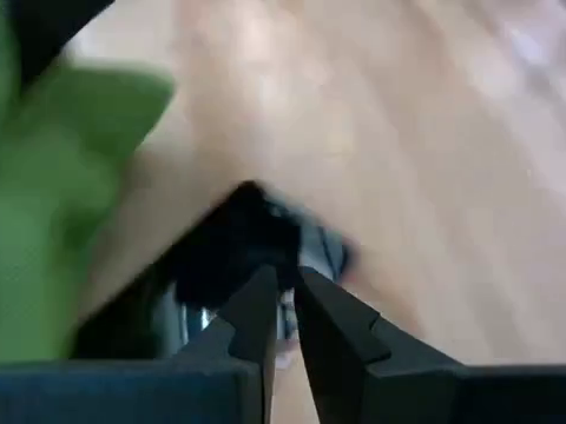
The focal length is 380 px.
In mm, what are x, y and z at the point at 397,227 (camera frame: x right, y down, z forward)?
(57, 8, 198)

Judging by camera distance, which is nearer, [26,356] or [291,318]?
[26,356]

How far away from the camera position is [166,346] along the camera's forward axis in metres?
0.160

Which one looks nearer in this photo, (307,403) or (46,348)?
(46,348)

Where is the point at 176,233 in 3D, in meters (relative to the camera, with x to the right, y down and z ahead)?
(-0.055, 0.011, 0.191)

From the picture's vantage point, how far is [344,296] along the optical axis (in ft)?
0.280

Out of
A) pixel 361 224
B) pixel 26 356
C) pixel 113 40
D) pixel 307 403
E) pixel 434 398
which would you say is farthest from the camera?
pixel 113 40

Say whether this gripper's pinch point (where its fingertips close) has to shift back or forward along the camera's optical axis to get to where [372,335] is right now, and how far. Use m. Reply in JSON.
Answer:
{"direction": "back", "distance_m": 0.043}

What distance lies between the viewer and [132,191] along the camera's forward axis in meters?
0.204

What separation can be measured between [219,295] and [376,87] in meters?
0.172

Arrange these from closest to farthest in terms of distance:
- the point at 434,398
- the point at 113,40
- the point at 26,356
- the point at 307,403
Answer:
the point at 434,398, the point at 26,356, the point at 307,403, the point at 113,40

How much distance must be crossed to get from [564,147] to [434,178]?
0.269ft

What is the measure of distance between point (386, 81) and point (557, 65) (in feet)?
0.387

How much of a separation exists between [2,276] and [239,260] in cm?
10.4

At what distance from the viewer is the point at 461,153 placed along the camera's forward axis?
227 millimetres

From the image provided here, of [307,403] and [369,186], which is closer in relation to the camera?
[307,403]

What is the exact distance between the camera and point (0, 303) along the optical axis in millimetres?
93

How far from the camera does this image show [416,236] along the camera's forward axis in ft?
0.643

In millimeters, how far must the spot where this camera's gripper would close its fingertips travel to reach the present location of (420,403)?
68

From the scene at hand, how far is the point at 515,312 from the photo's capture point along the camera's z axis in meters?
0.176

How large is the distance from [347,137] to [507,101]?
4.27 inches

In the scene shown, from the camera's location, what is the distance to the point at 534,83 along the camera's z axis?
26.3 cm

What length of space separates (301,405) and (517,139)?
195mm

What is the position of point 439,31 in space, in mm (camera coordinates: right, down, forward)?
(115, -134, 293)

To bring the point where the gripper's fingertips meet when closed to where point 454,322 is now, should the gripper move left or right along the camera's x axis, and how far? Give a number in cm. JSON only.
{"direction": "right", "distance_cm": 7.4}

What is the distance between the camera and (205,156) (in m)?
0.220

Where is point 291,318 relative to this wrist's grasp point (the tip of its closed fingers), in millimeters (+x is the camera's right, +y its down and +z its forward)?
(3, 27, 59)
